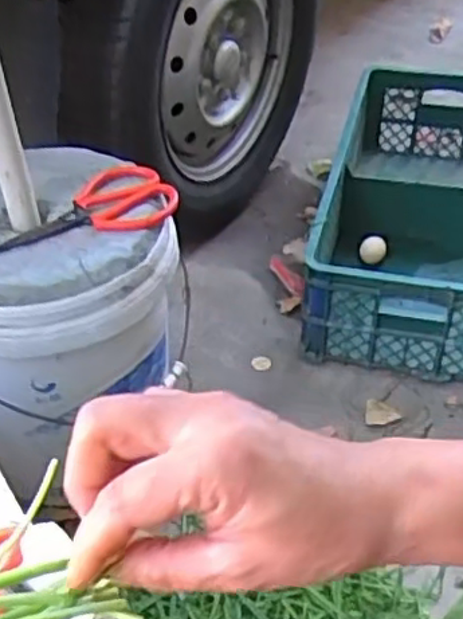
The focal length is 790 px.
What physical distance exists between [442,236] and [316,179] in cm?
31.4

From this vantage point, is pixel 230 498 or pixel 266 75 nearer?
pixel 230 498

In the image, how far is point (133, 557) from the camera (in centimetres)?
28.6

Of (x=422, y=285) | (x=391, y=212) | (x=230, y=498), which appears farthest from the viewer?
(x=391, y=212)

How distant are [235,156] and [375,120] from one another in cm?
34.0

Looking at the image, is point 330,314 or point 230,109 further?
point 230,109

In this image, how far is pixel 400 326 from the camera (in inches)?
45.04

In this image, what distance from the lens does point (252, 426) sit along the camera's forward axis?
28.2 centimetres

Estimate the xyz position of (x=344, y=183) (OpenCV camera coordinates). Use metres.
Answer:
(0.184, -0.204, 1.334)

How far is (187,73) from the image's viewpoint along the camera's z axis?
1.250 meters

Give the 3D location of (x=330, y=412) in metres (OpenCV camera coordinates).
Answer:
(0.143, 0.150, 1.140)

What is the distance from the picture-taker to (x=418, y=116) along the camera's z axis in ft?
5.232

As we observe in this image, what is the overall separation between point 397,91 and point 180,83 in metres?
0.512

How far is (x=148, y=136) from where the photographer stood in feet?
3.974

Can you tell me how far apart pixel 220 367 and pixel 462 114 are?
73.2cm

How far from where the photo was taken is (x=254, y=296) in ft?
4.337

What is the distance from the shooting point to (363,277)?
43.67 inches

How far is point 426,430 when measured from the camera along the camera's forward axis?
3.572 feet

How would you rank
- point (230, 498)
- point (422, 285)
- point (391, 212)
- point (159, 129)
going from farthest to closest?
point (391, 212)
point (159, 129)
point (422, 285)
point (230, 498)

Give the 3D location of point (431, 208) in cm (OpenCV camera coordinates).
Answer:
(33.1, -16.4, 135.1)

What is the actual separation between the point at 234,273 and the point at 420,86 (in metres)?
0.525

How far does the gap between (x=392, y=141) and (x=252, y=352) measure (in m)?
0.616

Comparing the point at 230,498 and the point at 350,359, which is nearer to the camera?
the point at 230,498
